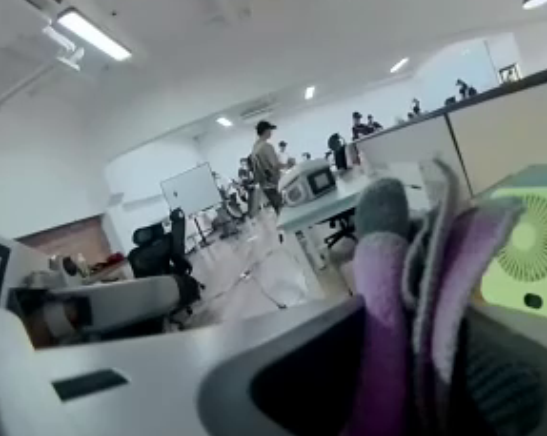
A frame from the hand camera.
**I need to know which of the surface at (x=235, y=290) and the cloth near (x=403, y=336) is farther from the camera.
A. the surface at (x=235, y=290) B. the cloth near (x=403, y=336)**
A

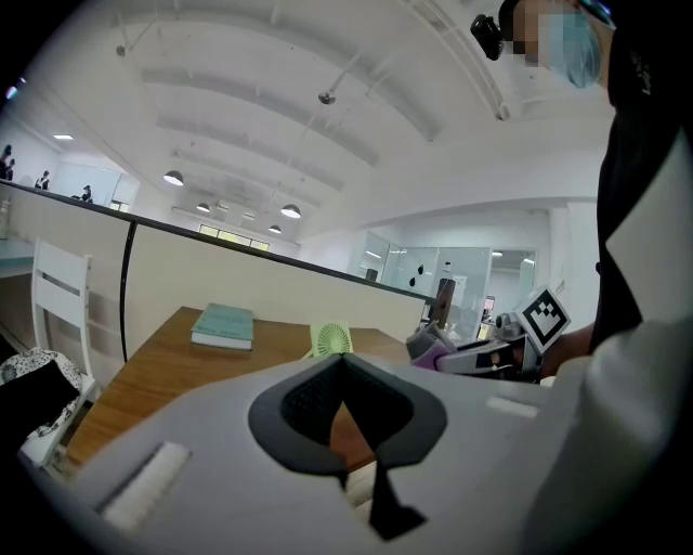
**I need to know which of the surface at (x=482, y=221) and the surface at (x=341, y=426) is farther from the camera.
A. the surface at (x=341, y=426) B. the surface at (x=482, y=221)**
B

